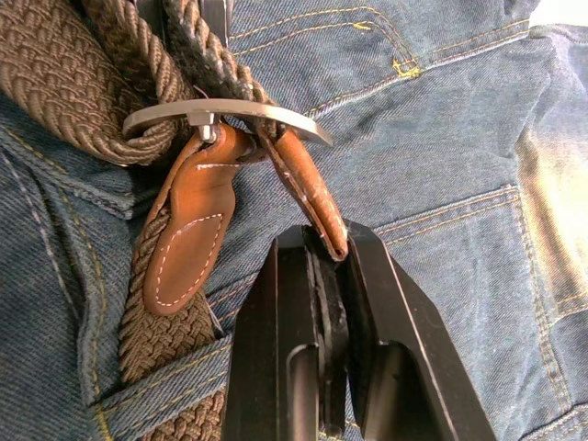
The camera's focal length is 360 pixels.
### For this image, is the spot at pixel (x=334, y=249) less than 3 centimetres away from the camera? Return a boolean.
false

